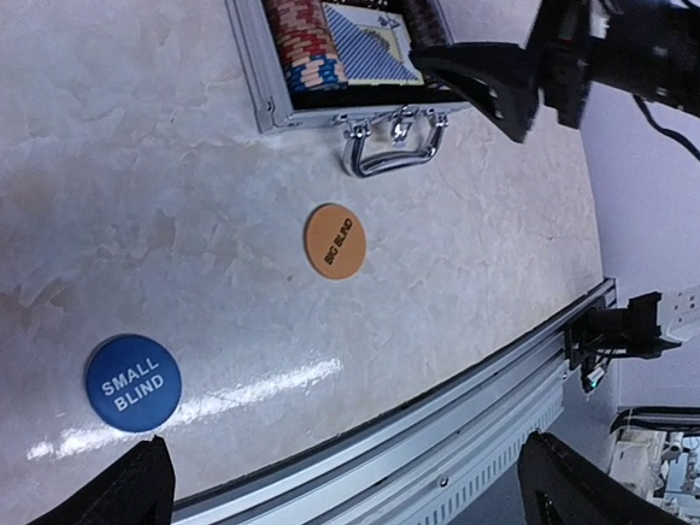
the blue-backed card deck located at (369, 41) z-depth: 10.9 inches
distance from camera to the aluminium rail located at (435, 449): 12.9 inches
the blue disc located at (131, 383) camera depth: 7.3 inches
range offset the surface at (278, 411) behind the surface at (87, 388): 2.7 inches
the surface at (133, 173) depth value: 7.6 inches
